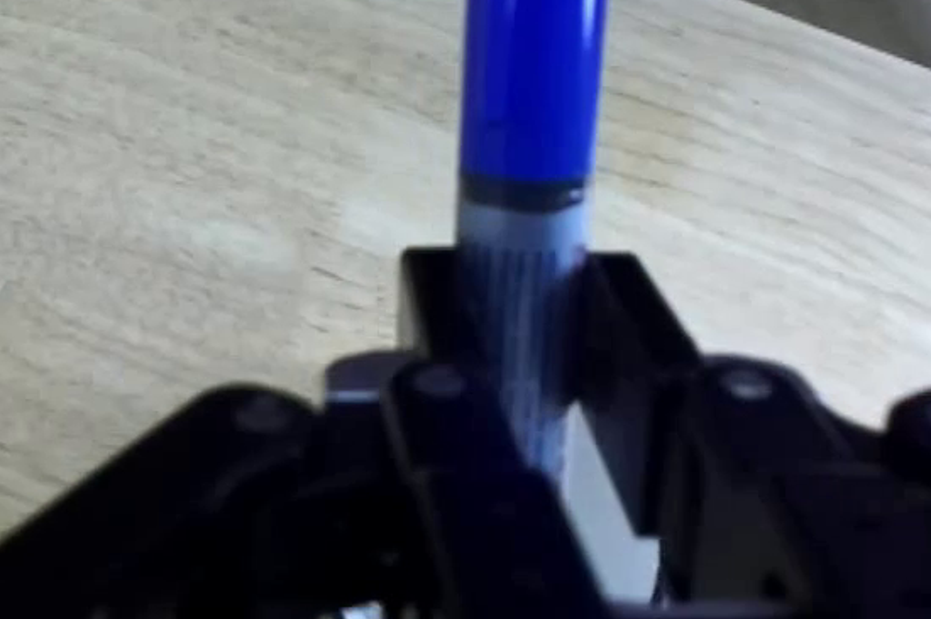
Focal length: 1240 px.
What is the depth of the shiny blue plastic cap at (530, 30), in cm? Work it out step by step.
Real size ≈ 1.7 cm
Endpoints: (466, 27), (602, 35)
Size in the image = √((602 − 466)² + (35 − 27)²) = 136 px
Distance = focal length × real size / size in the image = 1240 × 1.7 / 136 = 15.5 cm
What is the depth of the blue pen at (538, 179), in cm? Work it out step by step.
Real size ≈ 1.7 cm
Endpoints: (459, 175), (588, 182)
Size in the image = √((588 − 459)² + (182 − 175)²) = 129 px
Distance = focal length × real size / size in the image = 1240 × 1.7 / 129 = 16.3 cm
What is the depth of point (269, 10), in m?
0.445
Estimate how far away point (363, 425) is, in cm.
12.9
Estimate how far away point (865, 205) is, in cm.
45.4
